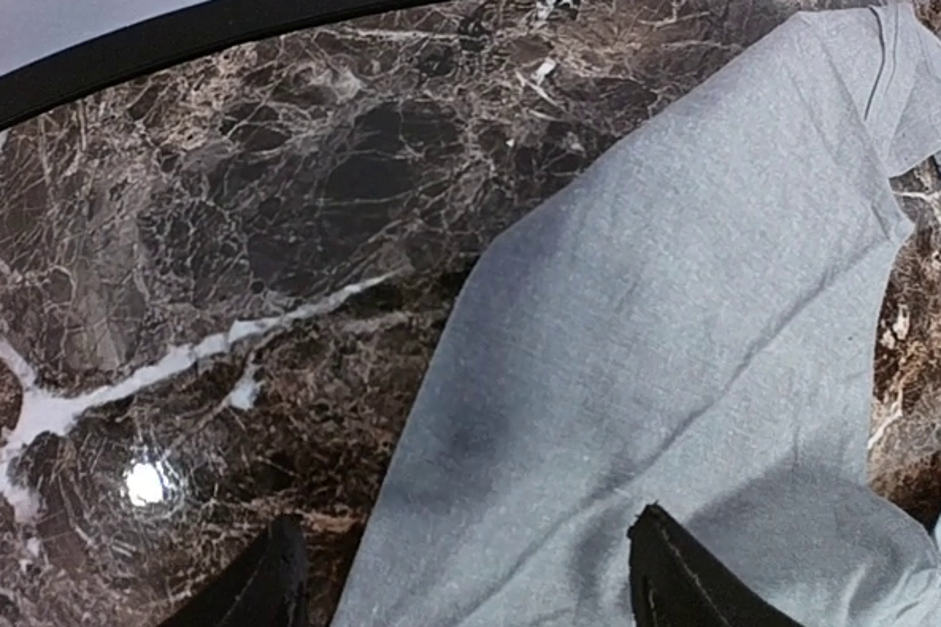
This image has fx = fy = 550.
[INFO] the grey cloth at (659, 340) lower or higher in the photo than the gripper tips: Higher.
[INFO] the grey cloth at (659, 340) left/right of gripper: Right.
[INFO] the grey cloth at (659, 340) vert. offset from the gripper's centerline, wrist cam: Up: 6 millimeters.
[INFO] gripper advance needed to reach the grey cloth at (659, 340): 59 millimeters.
